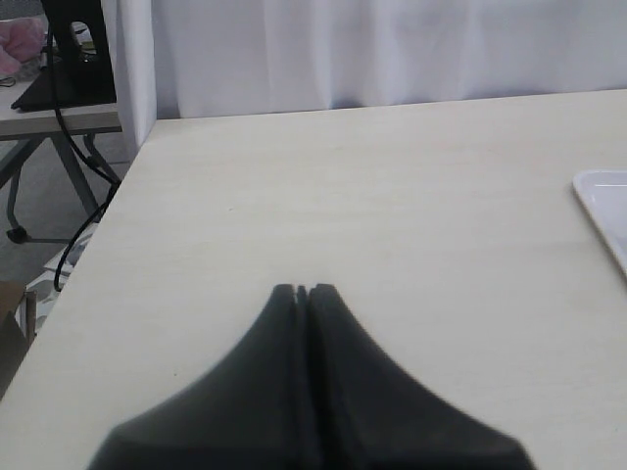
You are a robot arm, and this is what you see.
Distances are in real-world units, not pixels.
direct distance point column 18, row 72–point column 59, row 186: 1073 millimetres.
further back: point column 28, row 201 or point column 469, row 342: Point column 28, row 201.
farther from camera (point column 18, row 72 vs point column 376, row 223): Point column 18, row 72.
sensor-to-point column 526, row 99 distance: 643 millimetres.
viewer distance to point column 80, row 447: 292 millimetres.
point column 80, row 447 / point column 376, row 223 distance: 284 millimetres.
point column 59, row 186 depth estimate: 1917 millimetres.
